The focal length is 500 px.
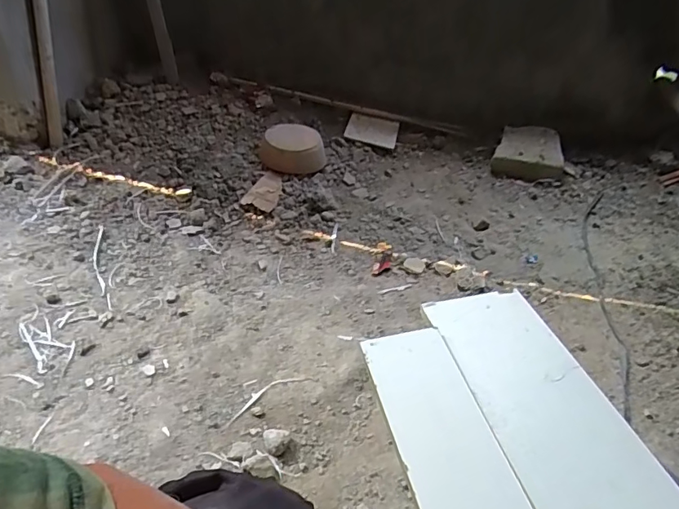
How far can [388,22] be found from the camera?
1.554 m

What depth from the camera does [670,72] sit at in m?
1.529

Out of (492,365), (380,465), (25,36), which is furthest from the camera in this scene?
(25,36)

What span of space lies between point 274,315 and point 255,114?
76.0 centimetres

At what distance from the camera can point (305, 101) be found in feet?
5.278

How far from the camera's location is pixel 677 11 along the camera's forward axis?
143.8 centimetres

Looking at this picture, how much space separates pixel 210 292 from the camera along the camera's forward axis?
107.0 cm

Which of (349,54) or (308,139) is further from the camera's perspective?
(349,54)

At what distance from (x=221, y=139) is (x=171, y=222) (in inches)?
13.28

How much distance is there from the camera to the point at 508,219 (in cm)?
138.1

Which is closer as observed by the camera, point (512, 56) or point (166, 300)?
point (166, 300)

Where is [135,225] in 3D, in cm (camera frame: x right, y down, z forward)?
(-48.8, -6.9, 119.1)

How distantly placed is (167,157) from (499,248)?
910 mm

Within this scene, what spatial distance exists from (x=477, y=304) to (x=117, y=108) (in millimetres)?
1232

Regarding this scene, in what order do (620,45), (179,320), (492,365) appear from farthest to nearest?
(620,45)
(179,320)
(492,365)

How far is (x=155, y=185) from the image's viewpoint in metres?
1.270

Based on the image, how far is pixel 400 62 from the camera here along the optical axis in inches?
65.08

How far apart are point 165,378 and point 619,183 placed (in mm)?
1415

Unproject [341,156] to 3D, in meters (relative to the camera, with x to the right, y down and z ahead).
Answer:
(0.006, -0.293, 1.487)

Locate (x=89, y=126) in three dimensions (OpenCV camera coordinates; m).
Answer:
(-0.684, -0.349, 1.364)

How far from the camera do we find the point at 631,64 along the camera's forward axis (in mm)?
1550

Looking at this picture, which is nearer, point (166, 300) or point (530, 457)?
point (530, 457)

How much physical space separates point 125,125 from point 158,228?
1.350 feet
